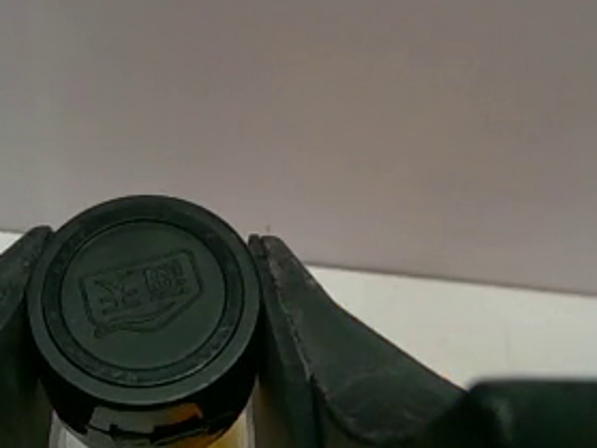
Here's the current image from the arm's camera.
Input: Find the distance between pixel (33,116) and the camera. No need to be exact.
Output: Approximately 0.45m.
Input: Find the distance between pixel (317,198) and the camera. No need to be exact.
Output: Approximately 0.51m.
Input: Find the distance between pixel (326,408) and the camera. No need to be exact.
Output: Approximately 0.08m.
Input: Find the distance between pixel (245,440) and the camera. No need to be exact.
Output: Approximately 0.14m.
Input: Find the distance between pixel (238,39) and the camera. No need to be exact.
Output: Approximately 0.40m.
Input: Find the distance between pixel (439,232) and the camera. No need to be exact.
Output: Approximately 0.54m.
